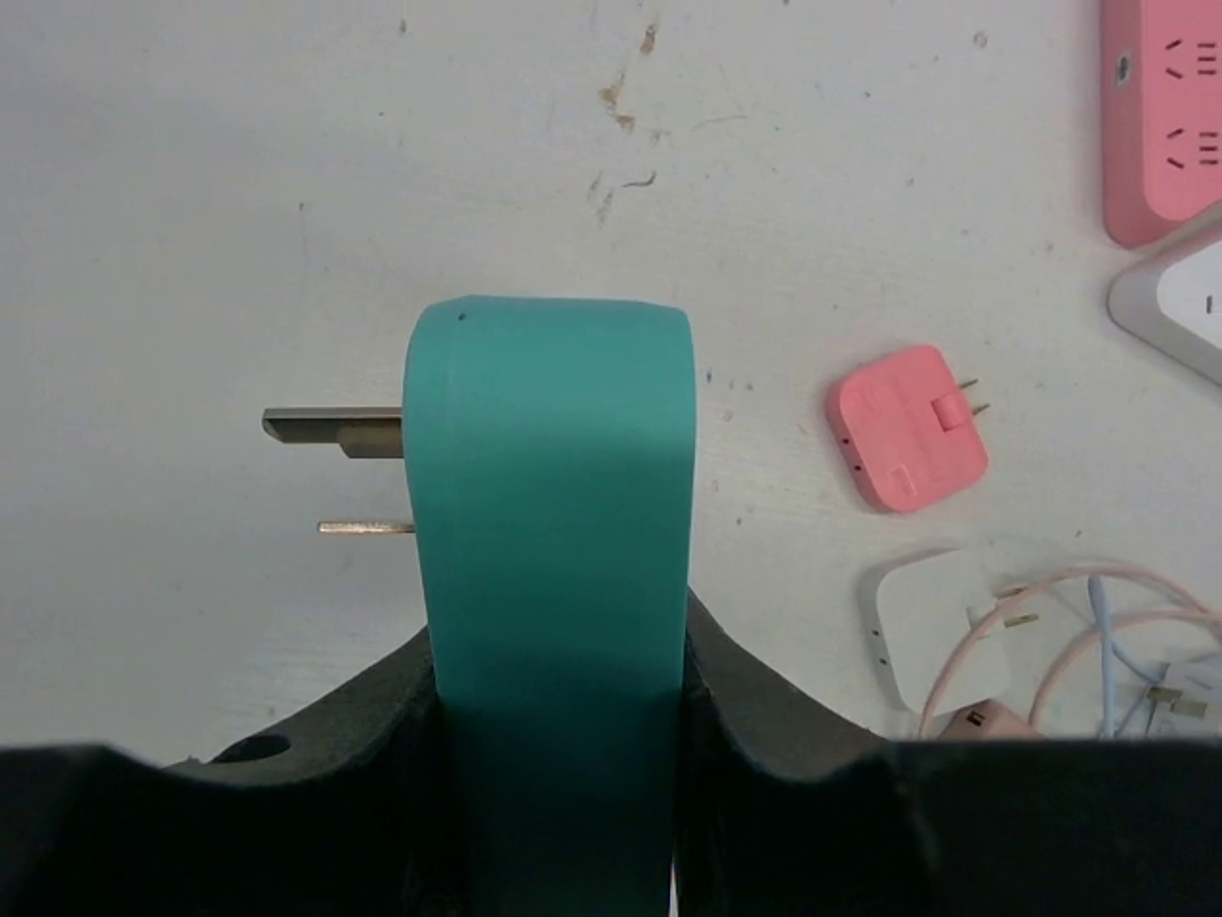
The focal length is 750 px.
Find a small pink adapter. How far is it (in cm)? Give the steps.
Pixel: (902, 419)
Edges: (883, 360), (945, 498)
Size in the image = sqrt((945 - 883)^2 + (498 - 360)^2) = 151 px
True size: about 6.4 cm
Depth = focal length * true size / size in the image = 750 * 6.4 / 151 = 31.8 cm
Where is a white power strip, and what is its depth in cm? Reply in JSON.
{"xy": [1165, 300], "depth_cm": 32.2}
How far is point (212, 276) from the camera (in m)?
0.30
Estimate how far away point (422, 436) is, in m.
0.08
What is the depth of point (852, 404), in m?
0.31
